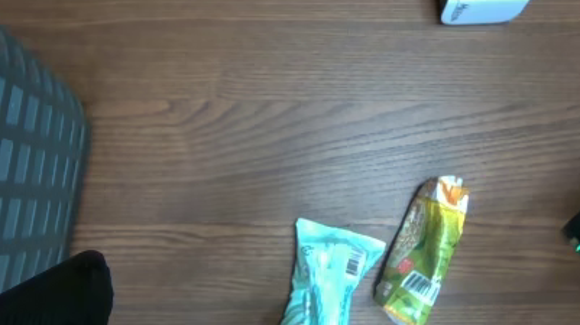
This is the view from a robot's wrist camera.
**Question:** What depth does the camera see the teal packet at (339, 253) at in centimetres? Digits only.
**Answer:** 43.2

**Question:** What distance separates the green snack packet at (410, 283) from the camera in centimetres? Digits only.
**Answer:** 40.6

